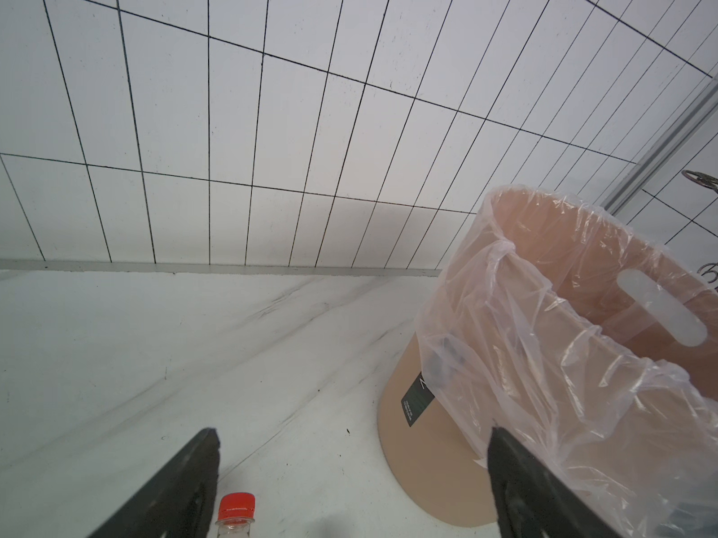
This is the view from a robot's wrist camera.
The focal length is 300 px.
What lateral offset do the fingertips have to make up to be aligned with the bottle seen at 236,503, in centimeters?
8.8 cm left to line up with the bottle seen at 236,503.

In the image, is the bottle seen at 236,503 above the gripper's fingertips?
No.

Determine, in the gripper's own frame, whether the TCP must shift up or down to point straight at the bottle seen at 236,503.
In gripper coordinates, the vertical direction toward the bottle seen at 236,503 is down.

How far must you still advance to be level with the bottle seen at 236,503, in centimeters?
8.1 cm more.

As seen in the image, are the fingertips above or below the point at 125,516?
The fingertips appear above the point at 125,516 in the image.

